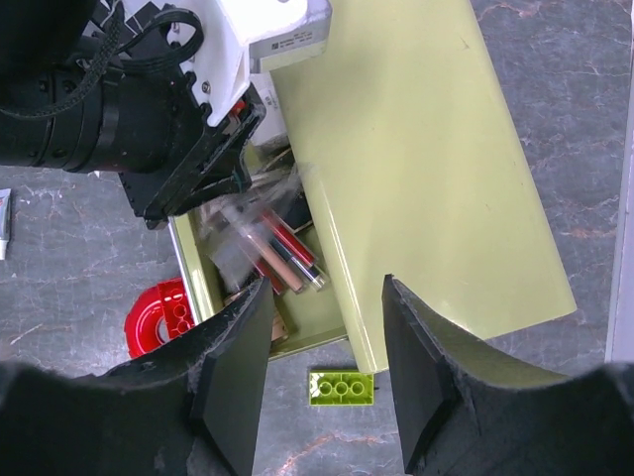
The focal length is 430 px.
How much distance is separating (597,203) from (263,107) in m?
0.452

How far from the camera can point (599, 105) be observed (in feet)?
1.675

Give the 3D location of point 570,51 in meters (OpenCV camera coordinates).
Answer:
(0.315, -0.232, 0.517)

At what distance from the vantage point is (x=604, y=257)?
485mm

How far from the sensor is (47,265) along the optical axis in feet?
1.433

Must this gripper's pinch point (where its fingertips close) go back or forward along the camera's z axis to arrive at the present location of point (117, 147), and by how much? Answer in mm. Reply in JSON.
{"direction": "forward", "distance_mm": 50}

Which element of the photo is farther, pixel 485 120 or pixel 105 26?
pixel 485 120

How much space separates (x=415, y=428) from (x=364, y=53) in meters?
0.261

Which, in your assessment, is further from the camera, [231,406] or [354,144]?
[354,144]

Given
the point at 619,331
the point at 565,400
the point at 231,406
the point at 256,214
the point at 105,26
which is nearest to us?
the point at 565,400

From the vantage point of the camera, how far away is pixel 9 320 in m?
0.427

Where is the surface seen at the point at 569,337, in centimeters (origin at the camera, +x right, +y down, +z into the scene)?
(28.4, 11.2, 46.9)

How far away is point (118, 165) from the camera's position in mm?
210

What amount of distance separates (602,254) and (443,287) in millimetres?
332

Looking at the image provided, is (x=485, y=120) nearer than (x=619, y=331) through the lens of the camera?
Yes

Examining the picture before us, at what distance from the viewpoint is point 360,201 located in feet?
0.927

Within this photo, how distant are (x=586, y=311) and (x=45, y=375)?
0.554 meters

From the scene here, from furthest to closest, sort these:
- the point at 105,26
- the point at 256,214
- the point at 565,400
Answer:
1. the point at 256,214
2. the point at 105,26
3. the point at 565,400

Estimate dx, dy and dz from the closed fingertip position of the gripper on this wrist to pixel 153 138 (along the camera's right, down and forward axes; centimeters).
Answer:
(-8.3, -6.5, 6.0)

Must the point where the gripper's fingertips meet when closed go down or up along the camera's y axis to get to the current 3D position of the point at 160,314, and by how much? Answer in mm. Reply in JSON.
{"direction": "down", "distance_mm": 58}

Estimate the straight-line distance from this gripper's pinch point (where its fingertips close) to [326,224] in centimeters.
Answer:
13.9

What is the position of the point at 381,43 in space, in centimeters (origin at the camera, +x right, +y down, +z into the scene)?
(4.4, -13.2, 28.9)

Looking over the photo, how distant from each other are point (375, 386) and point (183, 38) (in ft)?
1.207

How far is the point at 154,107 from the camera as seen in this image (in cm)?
20.6

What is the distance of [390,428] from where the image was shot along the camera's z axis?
441mm

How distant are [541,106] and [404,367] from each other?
511 millimetres

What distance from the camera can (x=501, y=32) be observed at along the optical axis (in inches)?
20.17
